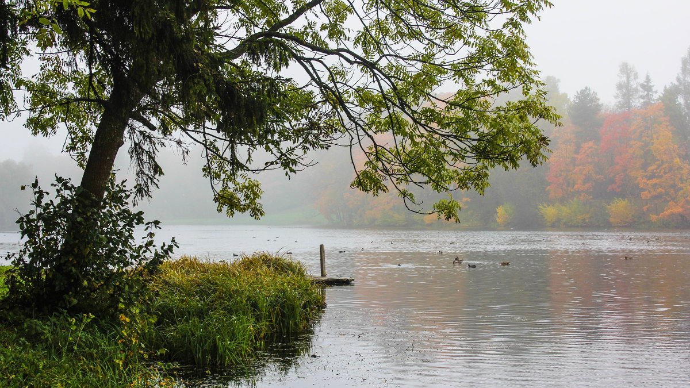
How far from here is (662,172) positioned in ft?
202

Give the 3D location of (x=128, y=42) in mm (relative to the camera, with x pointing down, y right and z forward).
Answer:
(-1901, -2712, 7375)

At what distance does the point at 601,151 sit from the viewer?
67.8m

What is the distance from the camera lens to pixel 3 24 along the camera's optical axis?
23.3ft

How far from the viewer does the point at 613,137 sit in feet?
220

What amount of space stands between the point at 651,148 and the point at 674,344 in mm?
56399

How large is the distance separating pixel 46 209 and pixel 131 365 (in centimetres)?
237

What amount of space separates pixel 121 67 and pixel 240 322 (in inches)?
193

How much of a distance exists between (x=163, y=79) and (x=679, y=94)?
77268 mm

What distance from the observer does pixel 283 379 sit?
9.23m

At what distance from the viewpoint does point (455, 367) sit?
991 cm

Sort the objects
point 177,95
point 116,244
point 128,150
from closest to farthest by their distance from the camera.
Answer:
point 116,244 < point 177,95 < point 128,150

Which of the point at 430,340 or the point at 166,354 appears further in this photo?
the point at 430,340

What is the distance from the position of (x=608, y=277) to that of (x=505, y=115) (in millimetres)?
16567

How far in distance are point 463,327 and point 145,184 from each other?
761cm

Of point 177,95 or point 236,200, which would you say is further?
point 236,200

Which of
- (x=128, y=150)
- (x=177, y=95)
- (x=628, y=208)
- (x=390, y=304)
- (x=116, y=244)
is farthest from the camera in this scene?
(x=628, y=208)

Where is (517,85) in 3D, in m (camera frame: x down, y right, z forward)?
(-1.83, 2.92, 9.98)

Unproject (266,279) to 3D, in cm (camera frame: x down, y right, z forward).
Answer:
(196, -180, 1348)

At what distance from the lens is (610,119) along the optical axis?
69.1m

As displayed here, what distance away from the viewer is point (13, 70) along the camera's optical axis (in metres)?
12.1

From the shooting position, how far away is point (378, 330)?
1316 centimetres

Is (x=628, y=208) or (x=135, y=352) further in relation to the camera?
(x=628, y=208)
